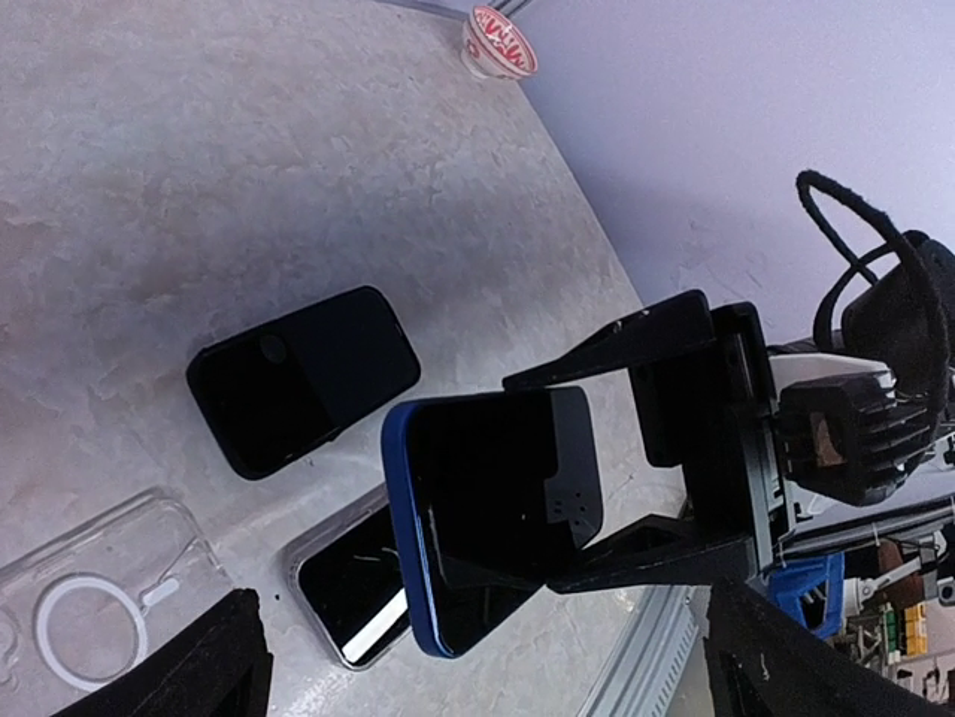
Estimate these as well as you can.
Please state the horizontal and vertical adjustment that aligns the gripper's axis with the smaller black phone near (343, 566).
3.0 inches left; 5.3 inches down.

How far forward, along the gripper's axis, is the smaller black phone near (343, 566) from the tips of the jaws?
About 5.2 inches.

